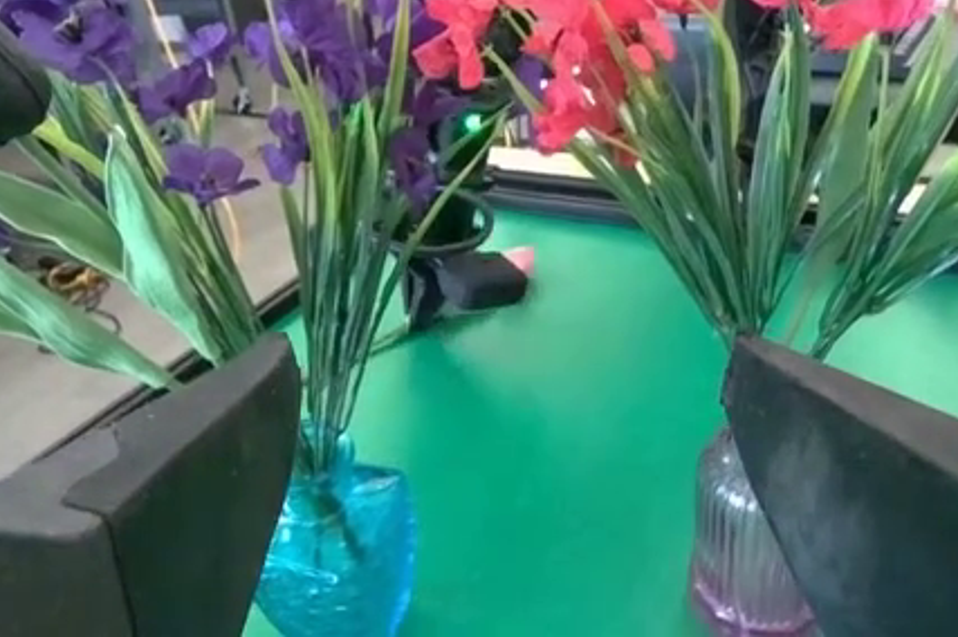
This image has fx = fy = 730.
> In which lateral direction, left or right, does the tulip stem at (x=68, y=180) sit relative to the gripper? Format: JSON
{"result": "left"}
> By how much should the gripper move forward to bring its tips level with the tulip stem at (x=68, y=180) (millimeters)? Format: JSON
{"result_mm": 126}
